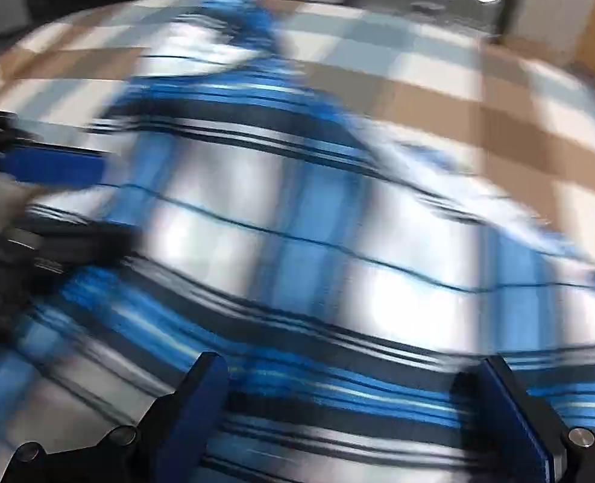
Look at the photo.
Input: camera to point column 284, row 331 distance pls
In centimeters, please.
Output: 12.0 cm.
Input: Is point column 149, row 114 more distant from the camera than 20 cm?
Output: No.
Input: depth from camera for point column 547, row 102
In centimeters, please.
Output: 25.4 cm.
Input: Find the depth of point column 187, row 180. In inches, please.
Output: 6.0 in.
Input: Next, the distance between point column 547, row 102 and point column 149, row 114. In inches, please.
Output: 12.0 in.
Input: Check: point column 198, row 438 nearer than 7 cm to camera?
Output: No.
